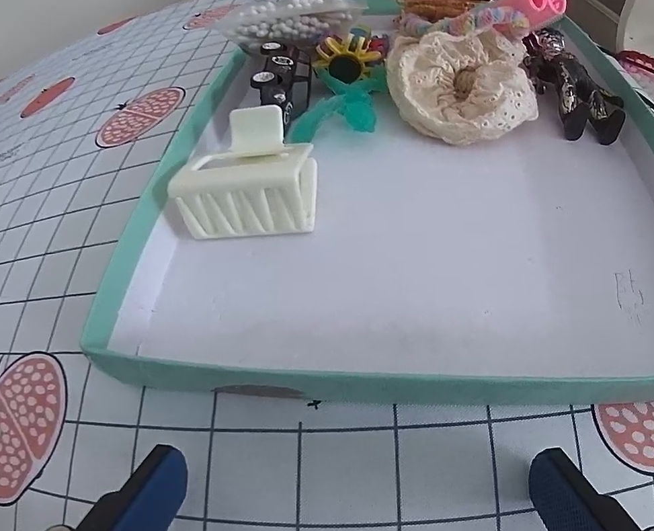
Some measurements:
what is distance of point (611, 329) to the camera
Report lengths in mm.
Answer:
Estimated at 121mm.
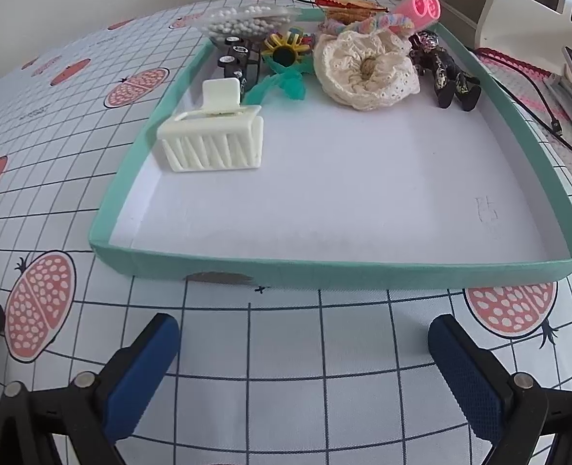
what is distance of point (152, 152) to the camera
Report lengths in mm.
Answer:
Estimated at 151mm.
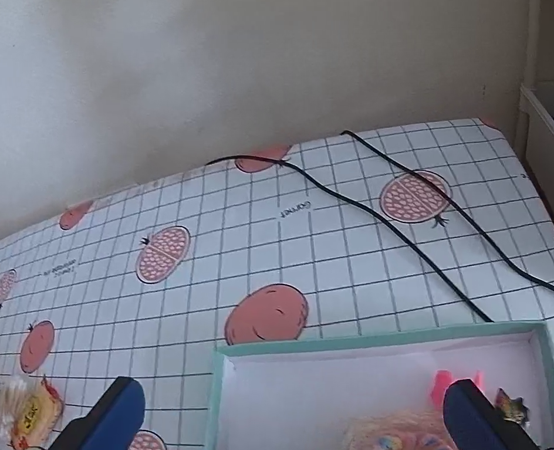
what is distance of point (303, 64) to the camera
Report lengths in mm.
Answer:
Estimated at 405mm.
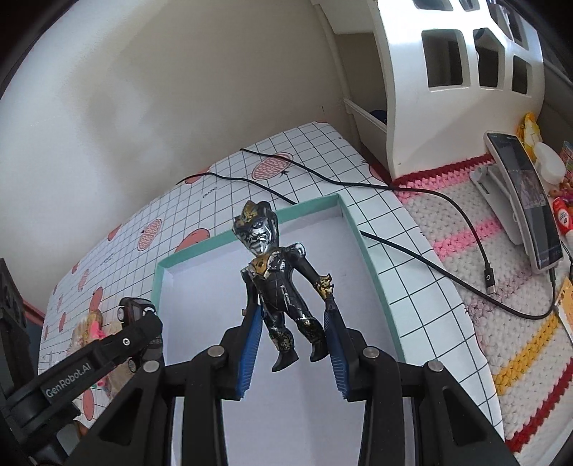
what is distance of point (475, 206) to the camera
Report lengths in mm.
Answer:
Estimated at 184mm.
